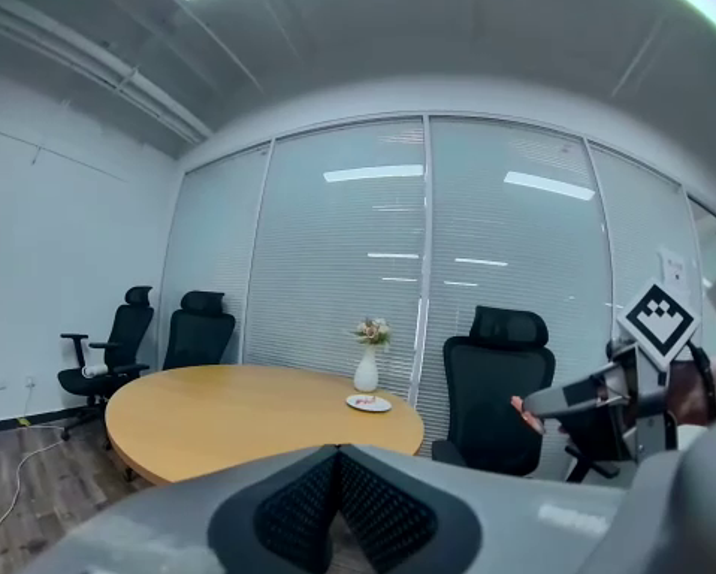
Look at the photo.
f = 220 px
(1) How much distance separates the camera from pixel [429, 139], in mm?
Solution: The depth is 1284 mm.
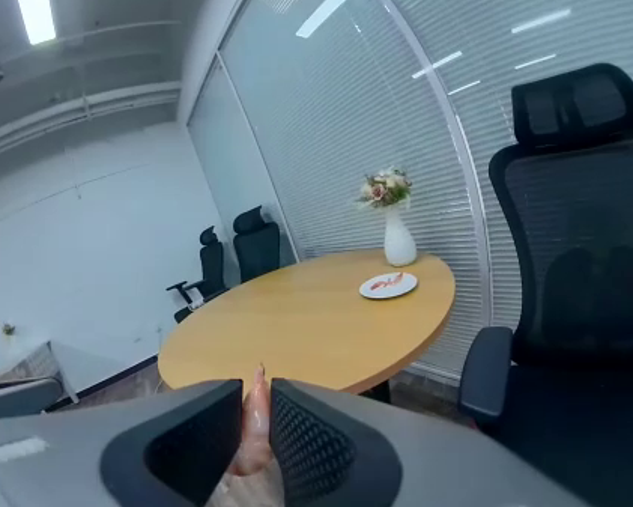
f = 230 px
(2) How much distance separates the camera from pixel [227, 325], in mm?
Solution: The depth is 662 mm.
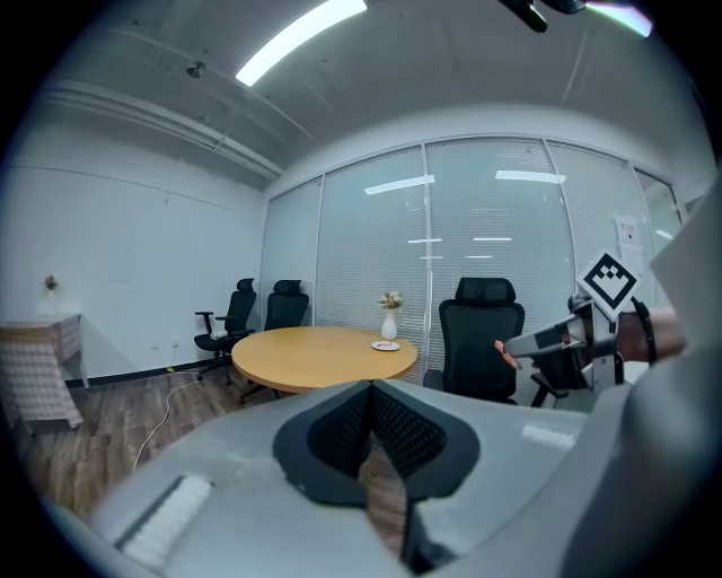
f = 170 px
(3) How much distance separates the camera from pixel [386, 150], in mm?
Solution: The depth is 1332 mm.
